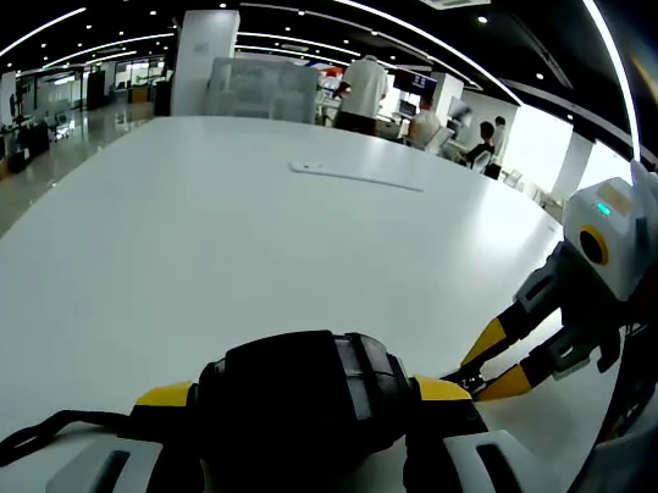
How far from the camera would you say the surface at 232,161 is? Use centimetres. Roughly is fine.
40cm
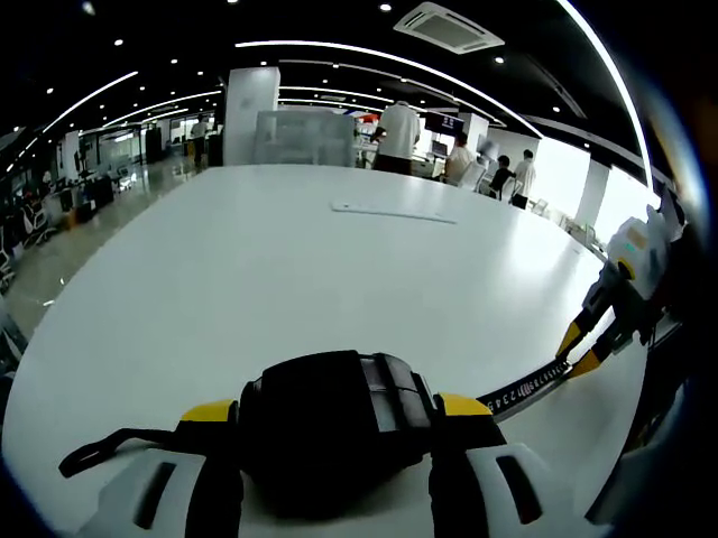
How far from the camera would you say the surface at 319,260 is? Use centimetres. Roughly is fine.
28cm
